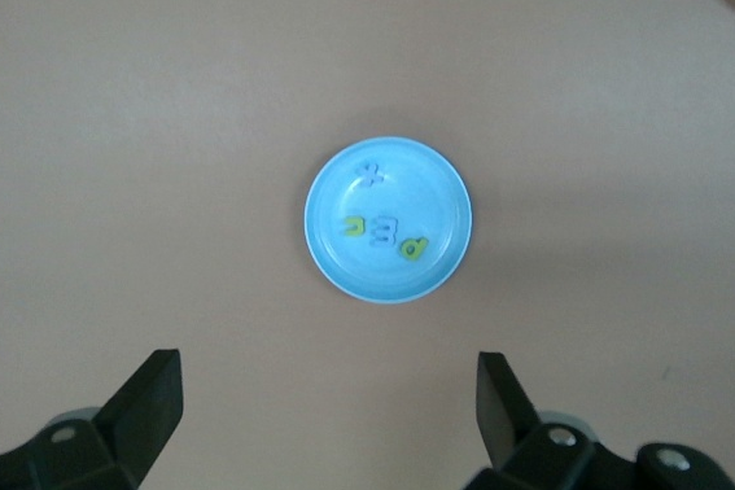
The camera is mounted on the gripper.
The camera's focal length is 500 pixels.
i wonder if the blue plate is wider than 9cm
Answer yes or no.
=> yes
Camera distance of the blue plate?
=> The picture puts the blue plate at a depth of 61.9cm.
